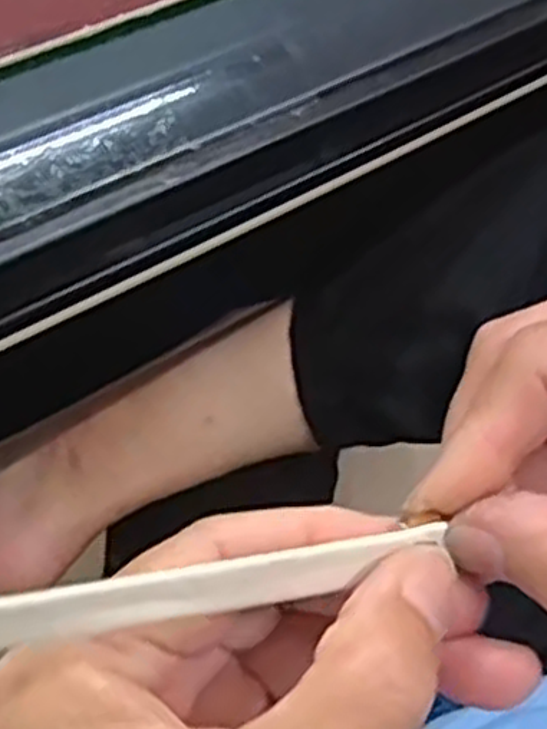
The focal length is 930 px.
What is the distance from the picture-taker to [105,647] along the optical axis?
0.183 metres

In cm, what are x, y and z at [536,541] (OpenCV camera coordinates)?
(5.1, 3.4, 18.1)

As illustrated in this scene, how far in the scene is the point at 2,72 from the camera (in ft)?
1.286

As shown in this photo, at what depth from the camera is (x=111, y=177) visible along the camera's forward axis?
368 mm

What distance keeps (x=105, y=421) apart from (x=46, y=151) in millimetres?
199

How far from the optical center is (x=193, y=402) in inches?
20.54

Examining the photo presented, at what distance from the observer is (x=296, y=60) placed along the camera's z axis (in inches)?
15.59

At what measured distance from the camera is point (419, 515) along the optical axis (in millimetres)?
199

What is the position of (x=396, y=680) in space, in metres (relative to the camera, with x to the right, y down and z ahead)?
(0.022, 0.053, 0.165)

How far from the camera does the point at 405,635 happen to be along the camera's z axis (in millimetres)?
172

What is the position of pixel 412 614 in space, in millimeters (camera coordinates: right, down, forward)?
(26, 45, 177)

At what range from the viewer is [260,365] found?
0.508 m

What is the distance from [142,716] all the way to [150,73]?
0.279 meters

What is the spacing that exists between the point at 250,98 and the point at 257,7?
0.179ft

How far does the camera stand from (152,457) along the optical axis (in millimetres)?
534

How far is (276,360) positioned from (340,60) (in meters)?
0.169

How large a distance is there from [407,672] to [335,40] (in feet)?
1.016

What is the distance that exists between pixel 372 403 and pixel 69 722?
12.48 inches
